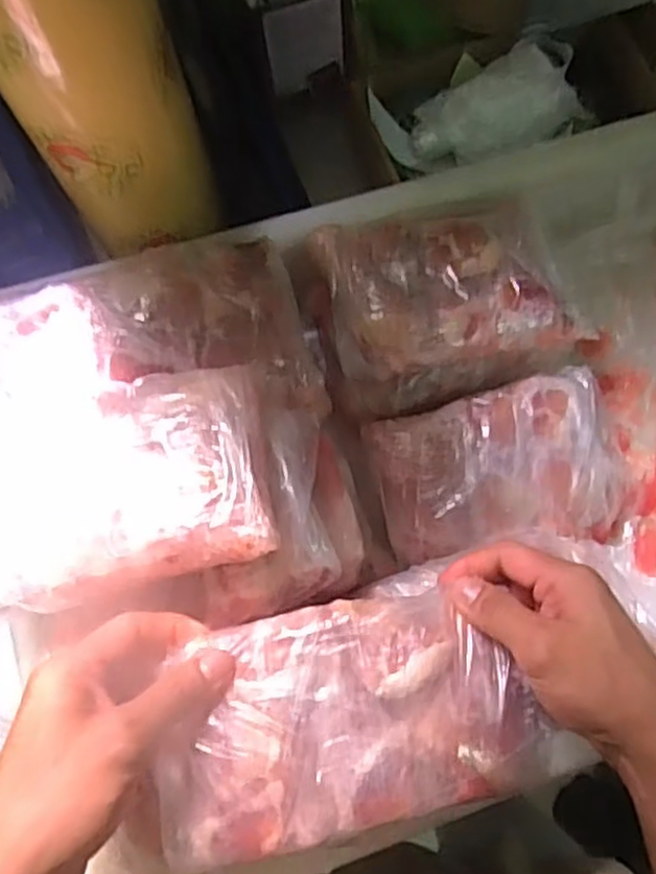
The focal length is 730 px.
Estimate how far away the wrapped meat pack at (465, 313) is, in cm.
53.3
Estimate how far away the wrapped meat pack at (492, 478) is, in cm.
53.7
